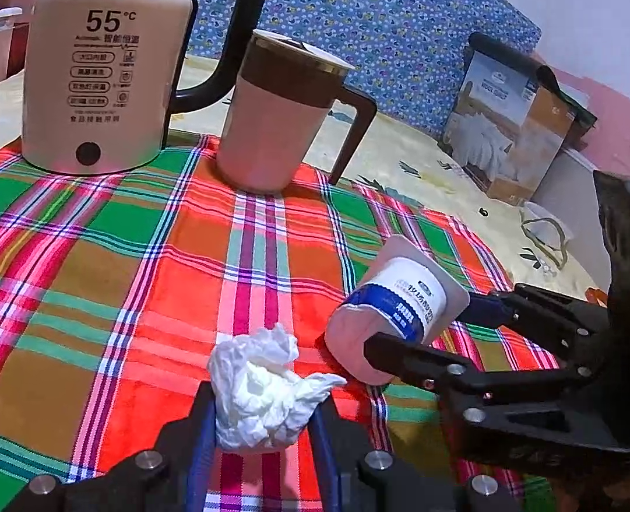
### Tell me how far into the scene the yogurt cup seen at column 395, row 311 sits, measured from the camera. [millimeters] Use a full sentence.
The distance between the lens and the yogurt cup seen at column 395, row 311 is 171 millimetres.

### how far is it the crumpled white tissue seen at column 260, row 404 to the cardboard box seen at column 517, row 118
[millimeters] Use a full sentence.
The Euclidean distance from the crumpled white tissue seen at column 260, row 404 to the cardboard box seen at column 517, row 118 measures 1370 millimetres.

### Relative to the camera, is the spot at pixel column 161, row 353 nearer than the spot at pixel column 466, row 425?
nope

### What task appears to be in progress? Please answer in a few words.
Picking up rubbish from the table

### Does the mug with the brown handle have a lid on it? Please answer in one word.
Yes

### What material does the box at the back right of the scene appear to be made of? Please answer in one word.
Cardboard

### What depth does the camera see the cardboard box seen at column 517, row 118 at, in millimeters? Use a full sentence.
In camera coordinates, the cardboard box seen at column 517, row 118 has a depth of 1091 millimetres.

